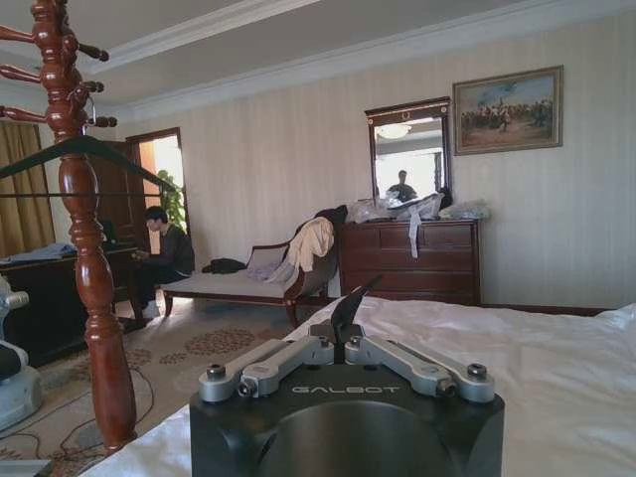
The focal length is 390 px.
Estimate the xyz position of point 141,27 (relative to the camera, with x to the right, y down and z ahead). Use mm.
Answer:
(-1445, -1800, 3232)

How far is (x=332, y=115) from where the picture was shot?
3.866m

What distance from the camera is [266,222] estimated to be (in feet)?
14.320

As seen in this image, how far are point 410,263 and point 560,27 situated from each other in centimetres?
215.8

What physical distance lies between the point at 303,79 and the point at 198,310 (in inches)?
106.54

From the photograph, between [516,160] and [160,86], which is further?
[160,86]

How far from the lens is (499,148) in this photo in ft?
10.649

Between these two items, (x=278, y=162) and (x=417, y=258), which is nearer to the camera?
(x=417, y=258)

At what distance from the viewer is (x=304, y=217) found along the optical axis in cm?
413.6

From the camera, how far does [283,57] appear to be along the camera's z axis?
149.72 inches

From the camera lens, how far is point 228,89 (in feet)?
14.338

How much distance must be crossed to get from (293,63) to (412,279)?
2.470m

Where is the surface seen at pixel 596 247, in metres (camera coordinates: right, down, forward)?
(2.239, 0.052, 3.045)

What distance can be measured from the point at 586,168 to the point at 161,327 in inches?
155.63

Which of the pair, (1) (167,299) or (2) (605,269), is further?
(1) (167,299)

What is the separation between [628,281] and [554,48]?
190.8 cm

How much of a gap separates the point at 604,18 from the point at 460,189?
5.150 ft

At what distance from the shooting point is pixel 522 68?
3110 millimetres

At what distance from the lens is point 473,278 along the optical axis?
3.007 metres

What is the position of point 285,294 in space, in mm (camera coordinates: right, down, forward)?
(-247, 472, 3447)

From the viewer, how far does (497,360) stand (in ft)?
3.677
